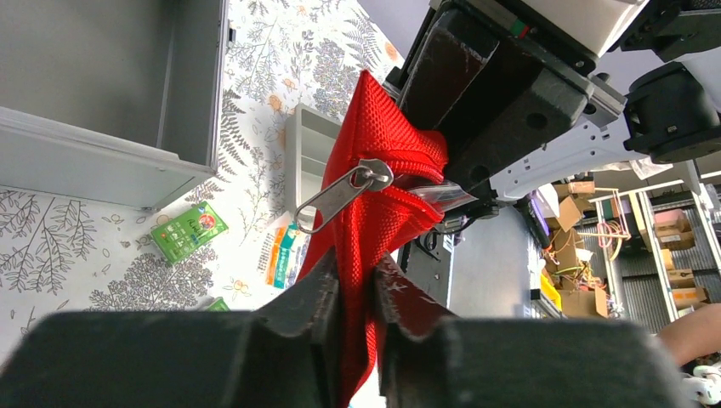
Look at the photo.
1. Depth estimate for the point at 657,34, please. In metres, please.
0.187 metres
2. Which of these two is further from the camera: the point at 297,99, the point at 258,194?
the point at 297,99
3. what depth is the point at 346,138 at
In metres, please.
0.114 metres
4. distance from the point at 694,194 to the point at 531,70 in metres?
4.293 metres
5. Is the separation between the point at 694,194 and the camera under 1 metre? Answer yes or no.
no
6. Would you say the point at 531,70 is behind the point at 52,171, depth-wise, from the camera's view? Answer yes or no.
no
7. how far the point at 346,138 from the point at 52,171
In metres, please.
0.232 metres
